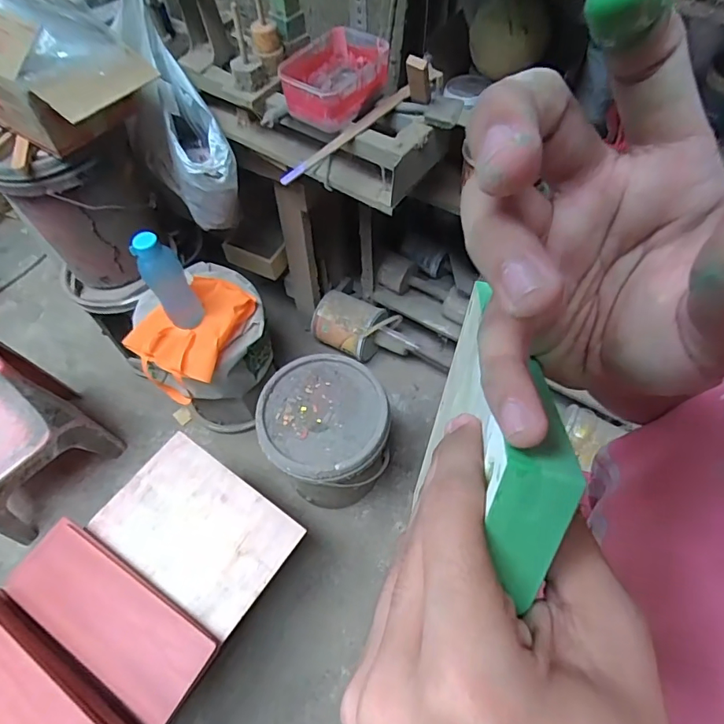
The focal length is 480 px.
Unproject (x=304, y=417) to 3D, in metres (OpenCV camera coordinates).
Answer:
(-0.136, 0.132, 1.140)

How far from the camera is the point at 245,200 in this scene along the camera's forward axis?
1.308 metres

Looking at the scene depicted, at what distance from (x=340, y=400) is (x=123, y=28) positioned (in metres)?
0.927

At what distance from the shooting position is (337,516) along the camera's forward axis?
1.365 metres

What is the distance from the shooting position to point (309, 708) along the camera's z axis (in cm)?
112.7

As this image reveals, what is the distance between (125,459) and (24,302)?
2.722ft

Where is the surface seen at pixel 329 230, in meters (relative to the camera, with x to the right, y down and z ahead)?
(-0.109, -0.438, 1.603)

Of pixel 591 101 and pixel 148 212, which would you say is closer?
pixel 591 101

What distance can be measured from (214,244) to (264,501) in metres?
1.181

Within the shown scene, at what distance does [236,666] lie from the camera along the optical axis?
3.806 ft

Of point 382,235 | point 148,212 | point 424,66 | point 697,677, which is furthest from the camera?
point 382,235

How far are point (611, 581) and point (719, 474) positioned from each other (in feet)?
0.396

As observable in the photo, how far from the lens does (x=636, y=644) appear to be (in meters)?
0.124

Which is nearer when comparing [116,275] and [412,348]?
[116,275]

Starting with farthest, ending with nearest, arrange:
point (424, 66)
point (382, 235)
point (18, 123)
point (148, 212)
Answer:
1. point (382, 235)
2. point (148, 212)
3. point (18, 123)
4. point (424, 66)

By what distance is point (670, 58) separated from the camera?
122 mm

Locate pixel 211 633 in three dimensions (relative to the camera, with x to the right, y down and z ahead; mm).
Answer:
(-292, 526, 929)

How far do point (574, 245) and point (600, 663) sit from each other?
11.4 centimetres

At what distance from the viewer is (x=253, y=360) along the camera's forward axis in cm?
134.8

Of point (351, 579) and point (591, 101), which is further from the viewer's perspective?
point (351, 579)

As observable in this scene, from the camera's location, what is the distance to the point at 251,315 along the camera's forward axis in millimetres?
1227

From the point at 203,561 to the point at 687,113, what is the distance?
1.114m

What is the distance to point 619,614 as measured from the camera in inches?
5.09
